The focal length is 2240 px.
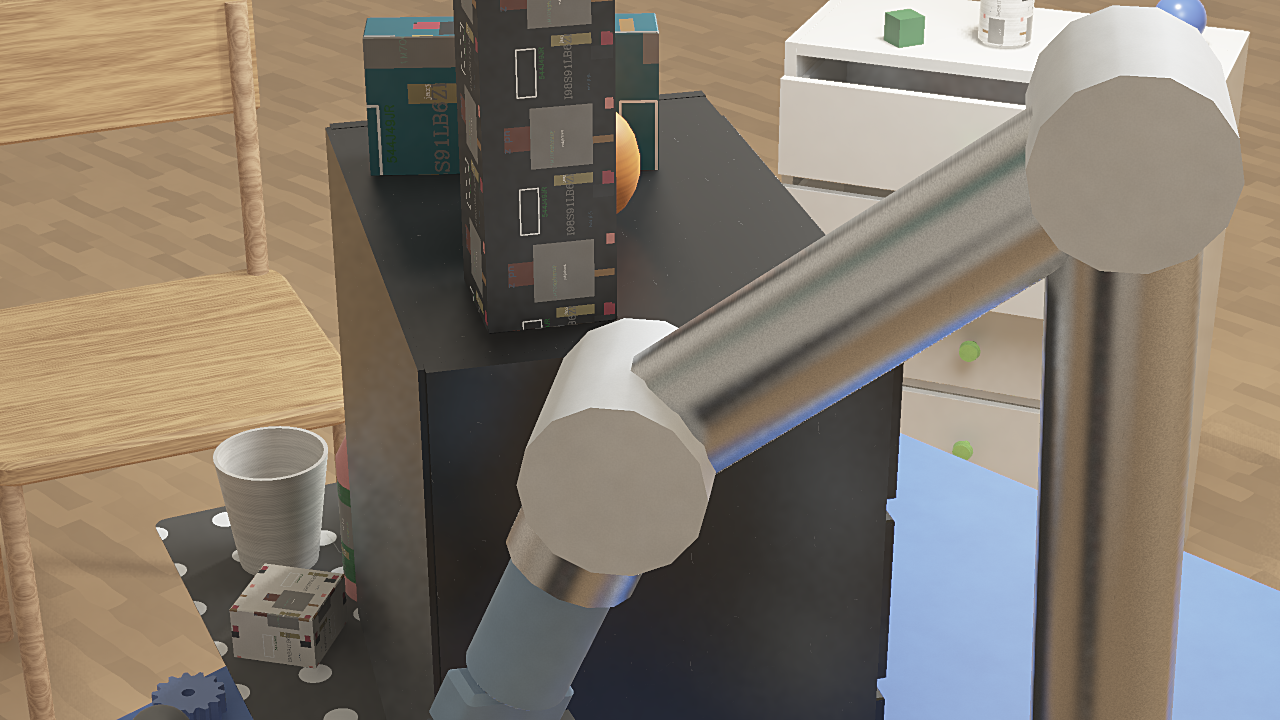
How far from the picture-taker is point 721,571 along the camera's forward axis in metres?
1.210

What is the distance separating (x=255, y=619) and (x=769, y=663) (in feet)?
1.428

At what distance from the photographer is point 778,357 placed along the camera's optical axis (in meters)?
0.939

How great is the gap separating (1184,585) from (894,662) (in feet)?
0.794

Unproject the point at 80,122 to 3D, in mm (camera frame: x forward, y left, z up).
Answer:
(2705, 677, 287)

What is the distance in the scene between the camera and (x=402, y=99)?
4.373 ft

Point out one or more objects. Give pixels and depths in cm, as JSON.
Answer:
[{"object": "box", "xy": [289, 615], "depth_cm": 151.7}, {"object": "gear", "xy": [193, 696], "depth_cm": 147.6}]

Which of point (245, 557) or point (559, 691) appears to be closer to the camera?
point (559, 691)

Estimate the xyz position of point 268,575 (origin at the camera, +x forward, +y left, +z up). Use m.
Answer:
(1.563, 0.260, -0.151)

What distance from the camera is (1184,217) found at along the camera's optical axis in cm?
87.2

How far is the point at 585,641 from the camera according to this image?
1.036 m

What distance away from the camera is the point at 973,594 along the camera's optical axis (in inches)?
63.62

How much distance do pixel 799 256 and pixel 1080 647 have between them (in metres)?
0.214

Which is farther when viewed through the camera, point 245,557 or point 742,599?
point 245,557

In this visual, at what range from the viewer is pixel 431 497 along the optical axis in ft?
3.767

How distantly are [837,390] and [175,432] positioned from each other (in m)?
1.651

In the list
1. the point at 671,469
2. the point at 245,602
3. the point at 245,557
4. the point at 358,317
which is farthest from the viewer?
the point at 245,557

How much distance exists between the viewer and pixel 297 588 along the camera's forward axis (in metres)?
1.548
